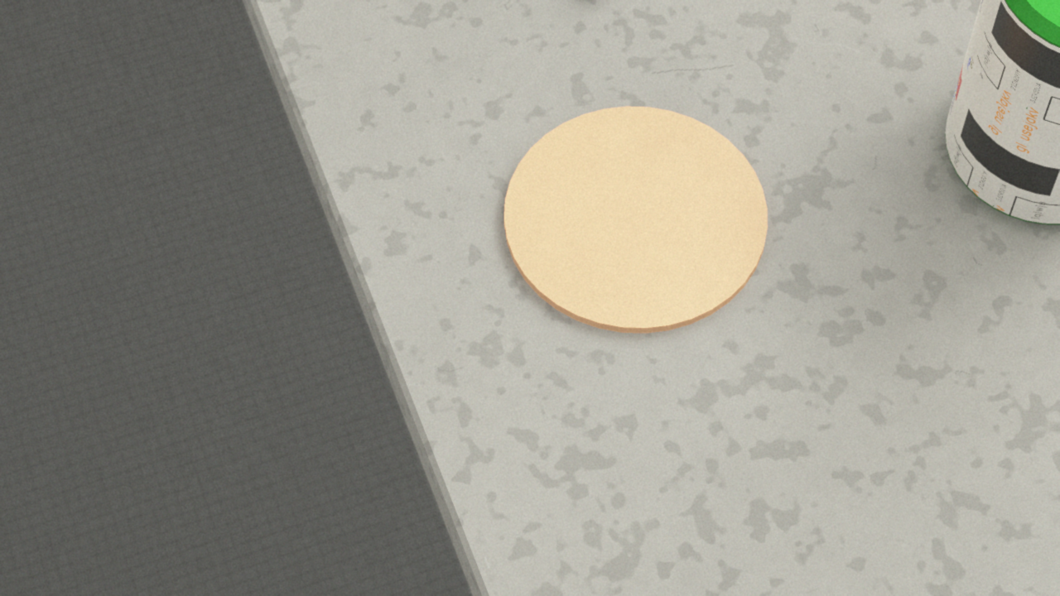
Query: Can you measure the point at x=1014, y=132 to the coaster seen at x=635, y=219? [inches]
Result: Approximately 5.6 in.
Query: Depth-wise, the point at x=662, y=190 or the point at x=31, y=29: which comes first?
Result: The point at x=662, y=190.
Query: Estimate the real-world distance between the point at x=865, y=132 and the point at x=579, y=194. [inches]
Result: Approximately 4.5 in.
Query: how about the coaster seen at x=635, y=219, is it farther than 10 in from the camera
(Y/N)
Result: Y.
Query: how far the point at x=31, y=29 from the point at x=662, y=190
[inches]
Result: Approximately 51.4 in.
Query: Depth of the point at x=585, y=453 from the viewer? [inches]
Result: Approximately 29.4 in.
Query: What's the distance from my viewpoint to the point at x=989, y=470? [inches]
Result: Approximately 29.2 in.
